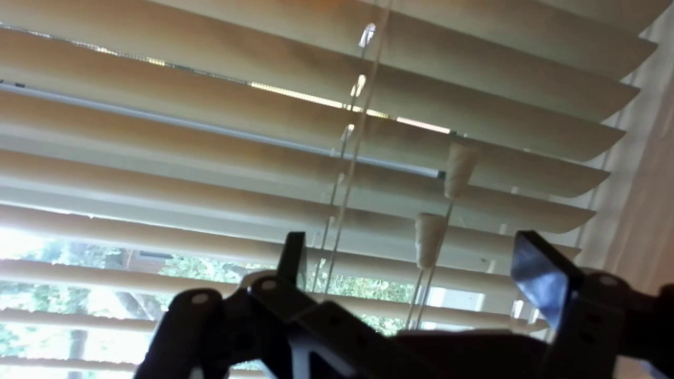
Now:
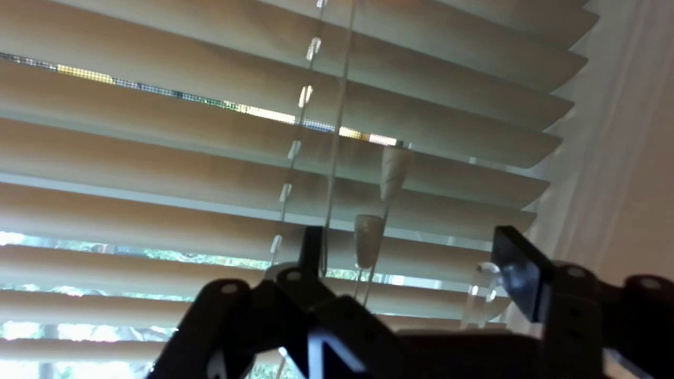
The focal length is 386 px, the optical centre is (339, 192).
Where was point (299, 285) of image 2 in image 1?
on the gripper
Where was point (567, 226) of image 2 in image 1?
[623, 224]
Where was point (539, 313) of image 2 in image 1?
on the gripper
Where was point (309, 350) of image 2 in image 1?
on the gripper
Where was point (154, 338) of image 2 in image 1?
hidden
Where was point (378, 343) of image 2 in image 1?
on the gripper
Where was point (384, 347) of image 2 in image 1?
on the gripper
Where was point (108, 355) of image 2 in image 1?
hidden
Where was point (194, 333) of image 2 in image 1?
on the gripper
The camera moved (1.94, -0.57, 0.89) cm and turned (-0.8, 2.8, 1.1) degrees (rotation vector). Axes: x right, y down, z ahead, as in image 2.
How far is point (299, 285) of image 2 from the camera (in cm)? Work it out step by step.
Match in image 1: it moves with the camera, so can't triangulate
Depth ≈ 11.5 cm
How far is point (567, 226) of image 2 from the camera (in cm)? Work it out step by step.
Match in image 1: (623, 224)
Lens distortion: small
With the camera's turn undone = (623, 224) rotated by (0.8, -2.8, -1.1) degrees = (595, 213)
Disparity in x = 595 − 567 = 28 px
Pixels from centre = 595 − 339 = 256 px
Depth = (focal length × move right − pixels from centre × move ahead) / disparity = (386 × 1.94 − 256 × 0.89) / 28 = (748.84 − 227.84) / 28 = 521 / 28 = 18.6 cm
